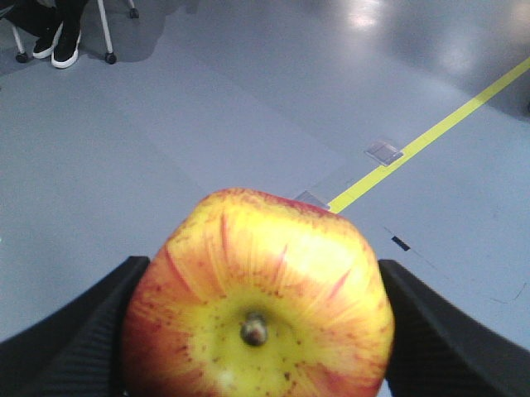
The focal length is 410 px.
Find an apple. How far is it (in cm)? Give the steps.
Location: (260, 301)
Endpoints: (133, 292), (385, 292)
Apparent size = 385 - 133 = 252 px
Actual size ~ 6.4 cm
Distance = focal length * actual size / apparent size = 410 * 6.4 / 252 = 10.4 cm
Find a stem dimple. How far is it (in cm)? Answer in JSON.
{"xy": [254, 334], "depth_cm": 9.8}
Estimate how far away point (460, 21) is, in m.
2.543
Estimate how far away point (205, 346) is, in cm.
9.7
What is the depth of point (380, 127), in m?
1.822
